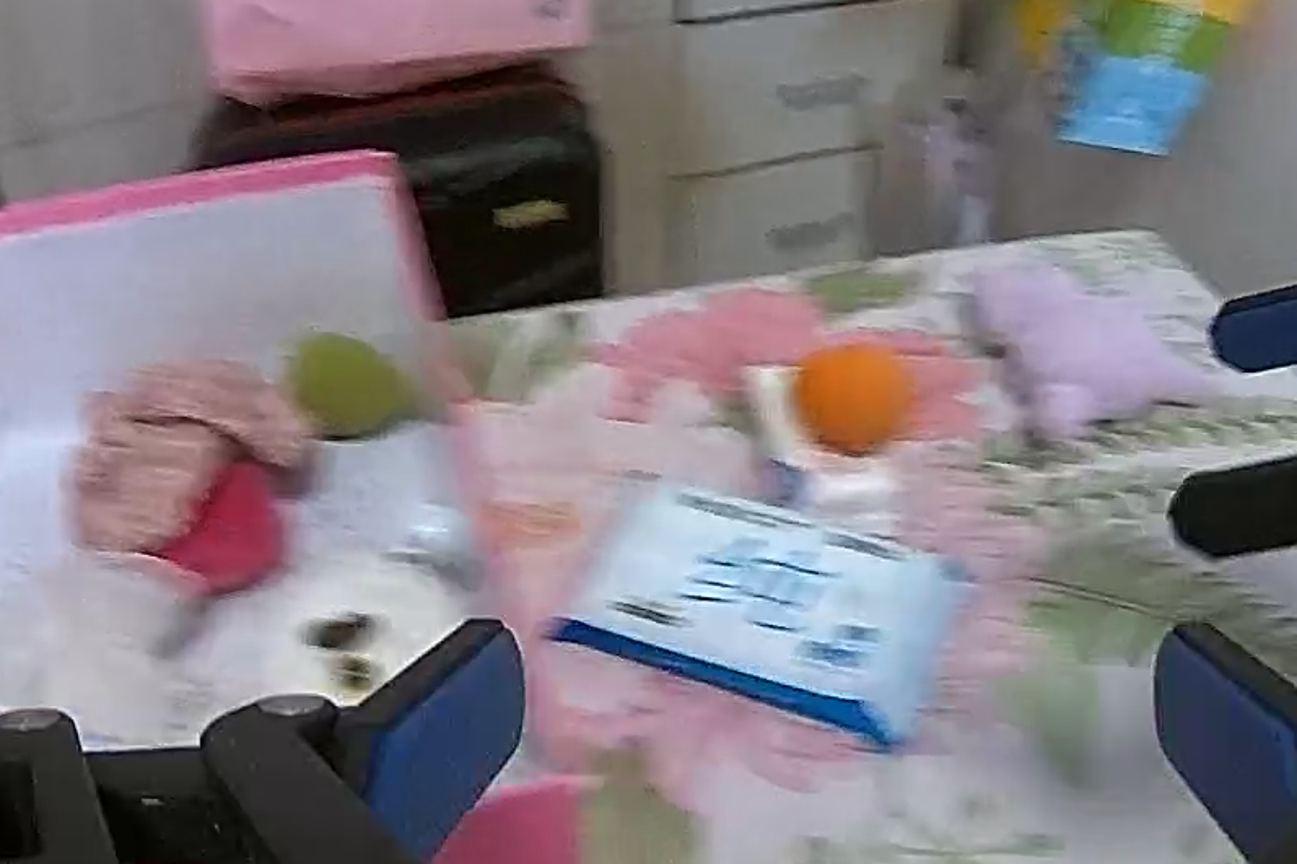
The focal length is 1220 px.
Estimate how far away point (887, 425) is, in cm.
46.0
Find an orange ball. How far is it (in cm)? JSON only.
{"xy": [853, 396], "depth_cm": 45.2}
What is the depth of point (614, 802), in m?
0.353
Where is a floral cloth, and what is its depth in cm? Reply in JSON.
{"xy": [943, 819], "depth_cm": 36.1}
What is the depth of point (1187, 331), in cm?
59.7
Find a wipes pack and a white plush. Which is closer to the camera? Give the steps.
Wipes pack: pixel (764, 599), depth ~ 40.2 cm
White plush: pixel (340, 632), depth ~ 30.1 cm
Depths: 30.1 < 40.2
Answer: white plush
